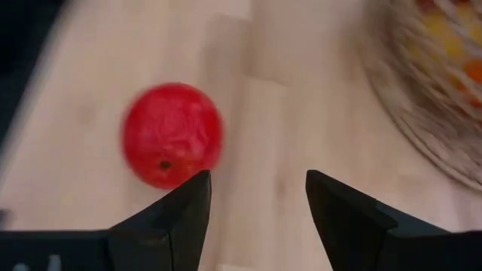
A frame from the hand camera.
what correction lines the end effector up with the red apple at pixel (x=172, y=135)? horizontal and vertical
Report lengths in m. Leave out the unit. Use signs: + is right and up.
(-0.055, 0.000)

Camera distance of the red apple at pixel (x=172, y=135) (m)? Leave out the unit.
0.159

